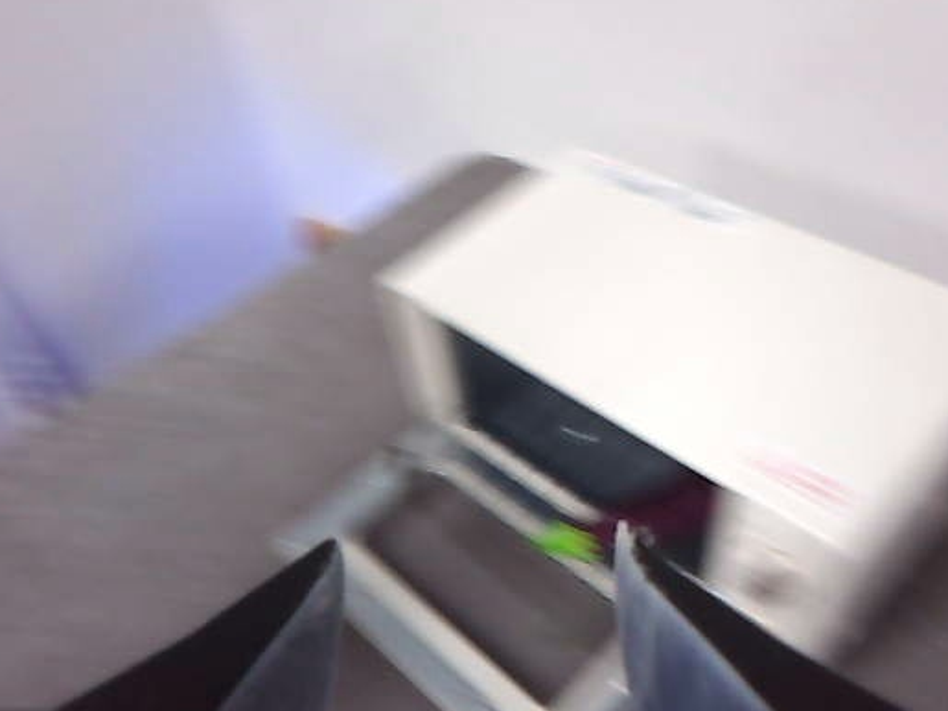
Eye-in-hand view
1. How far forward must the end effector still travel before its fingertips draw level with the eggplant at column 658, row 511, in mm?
Approx. 354 millimetres.
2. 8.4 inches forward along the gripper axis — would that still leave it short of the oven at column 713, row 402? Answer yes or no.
Yes
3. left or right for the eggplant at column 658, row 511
Right, as far as I can tell.
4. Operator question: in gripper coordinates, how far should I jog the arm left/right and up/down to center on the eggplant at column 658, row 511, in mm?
It's 111 millimetres to the right and 187 millimetres down.
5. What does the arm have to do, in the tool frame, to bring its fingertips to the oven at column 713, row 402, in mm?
The hand-frame displacement from the fingertips to the oven at column 713, row 402 is 129 millimetres to the right, 99 millimetres down and 320 millimetres forward.
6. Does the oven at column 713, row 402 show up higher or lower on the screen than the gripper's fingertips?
The oven at column 713, row 402 is higher in the picture.
